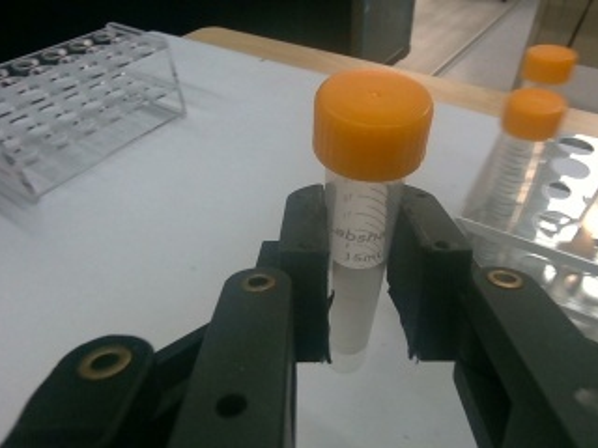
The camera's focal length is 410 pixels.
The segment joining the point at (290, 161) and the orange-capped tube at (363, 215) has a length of 0.272 meters.
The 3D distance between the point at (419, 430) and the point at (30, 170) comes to 0.315 meters.
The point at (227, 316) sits 0.065 meters from the camera.
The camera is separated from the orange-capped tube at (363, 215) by 0.073 meters.
